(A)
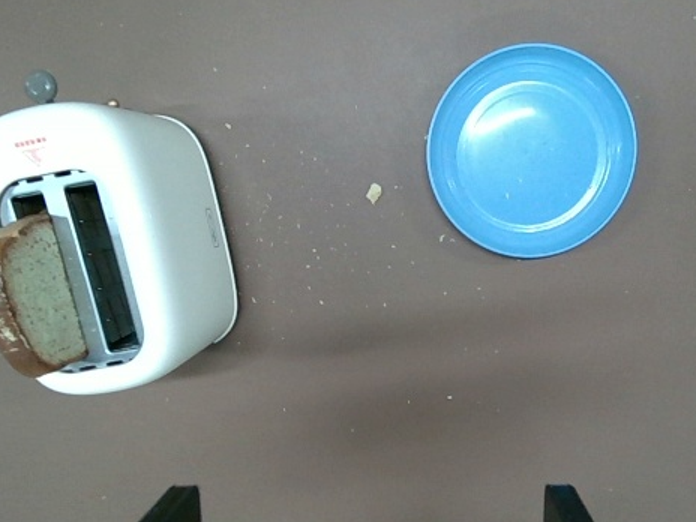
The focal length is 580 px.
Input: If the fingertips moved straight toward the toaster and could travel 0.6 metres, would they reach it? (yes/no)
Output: Yes.
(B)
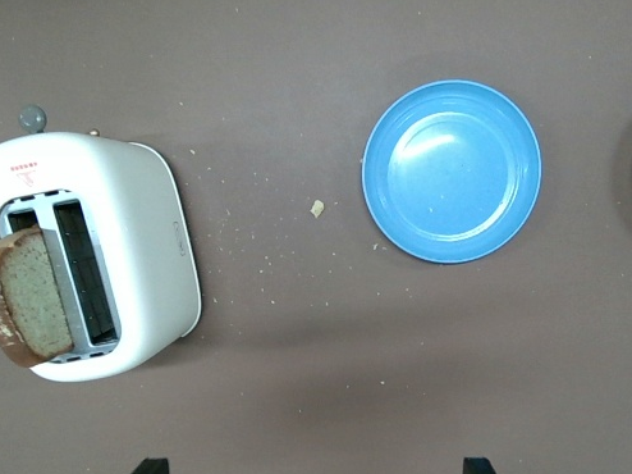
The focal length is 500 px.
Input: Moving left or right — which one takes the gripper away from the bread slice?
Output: Right.
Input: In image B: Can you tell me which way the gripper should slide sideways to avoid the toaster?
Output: Right.
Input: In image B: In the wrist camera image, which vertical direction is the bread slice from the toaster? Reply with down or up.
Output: Down.
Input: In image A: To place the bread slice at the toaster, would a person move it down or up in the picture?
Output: Up.
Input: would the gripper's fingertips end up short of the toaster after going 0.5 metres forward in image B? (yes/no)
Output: No.
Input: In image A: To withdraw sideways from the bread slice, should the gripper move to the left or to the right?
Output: Right.
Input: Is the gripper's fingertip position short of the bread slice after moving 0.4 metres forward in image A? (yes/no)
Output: No.
